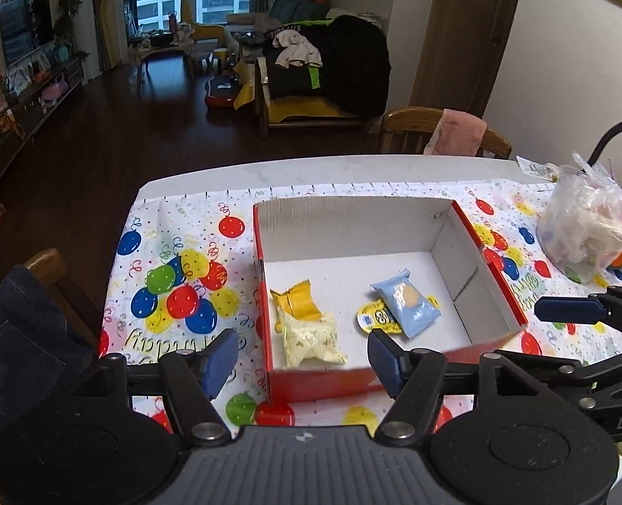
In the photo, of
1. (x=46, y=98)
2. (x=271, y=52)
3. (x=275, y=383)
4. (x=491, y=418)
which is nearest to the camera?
(x=491, y=418)

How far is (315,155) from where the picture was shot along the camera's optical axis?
1960 mm

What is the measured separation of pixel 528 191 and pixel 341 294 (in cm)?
56.9

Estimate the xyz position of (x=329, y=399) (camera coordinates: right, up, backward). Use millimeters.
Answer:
(21, -162, -330)

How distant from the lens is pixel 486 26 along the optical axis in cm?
178.9

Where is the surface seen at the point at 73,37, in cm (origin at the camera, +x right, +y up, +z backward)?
(-299.3, 277.5, -256.5)

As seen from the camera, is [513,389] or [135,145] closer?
[513,389]

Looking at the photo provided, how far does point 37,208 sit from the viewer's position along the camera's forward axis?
1.484 meters

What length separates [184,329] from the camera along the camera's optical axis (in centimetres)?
37.0

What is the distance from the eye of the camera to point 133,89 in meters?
2.770

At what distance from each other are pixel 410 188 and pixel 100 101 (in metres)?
3.432

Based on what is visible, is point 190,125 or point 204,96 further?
point 204,96

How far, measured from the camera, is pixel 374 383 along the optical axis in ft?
0.990

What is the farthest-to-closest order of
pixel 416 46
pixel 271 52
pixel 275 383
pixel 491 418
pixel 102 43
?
pixel 102 43 > pixel 416 46 > pixel 271 52 > pixel 275 383 > pixel 491 418

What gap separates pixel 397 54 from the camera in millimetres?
1898

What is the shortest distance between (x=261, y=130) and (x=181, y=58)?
2604 millimetres

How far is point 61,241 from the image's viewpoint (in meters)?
1.348

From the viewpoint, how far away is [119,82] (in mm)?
2954

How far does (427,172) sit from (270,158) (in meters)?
1.409

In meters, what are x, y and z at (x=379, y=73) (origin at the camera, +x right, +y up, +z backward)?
(0.448, 1.154, -1.830)

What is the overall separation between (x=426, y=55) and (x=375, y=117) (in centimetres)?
64.9

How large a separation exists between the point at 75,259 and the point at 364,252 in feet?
4.866

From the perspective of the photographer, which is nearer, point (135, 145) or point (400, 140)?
point (400, 140)
